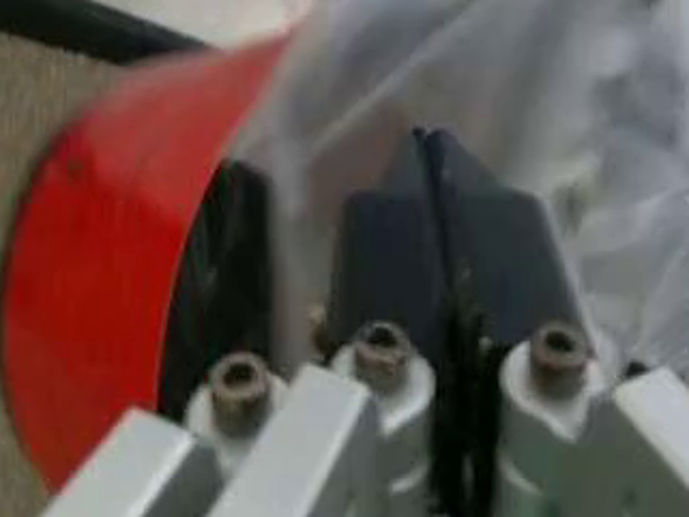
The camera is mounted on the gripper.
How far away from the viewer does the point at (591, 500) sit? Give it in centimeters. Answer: The distance between the lens and the point at (591, 500) is 8 centimeters.
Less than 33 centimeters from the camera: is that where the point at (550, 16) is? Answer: yes
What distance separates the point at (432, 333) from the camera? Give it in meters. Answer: The range from the camera to the point at (432, 333) is 0.10 meters.
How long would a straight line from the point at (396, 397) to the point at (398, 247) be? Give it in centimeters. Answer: From the point at (396, 397) to the point at (398, 247) it is 3 centimeters.
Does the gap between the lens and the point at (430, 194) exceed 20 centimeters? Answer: no
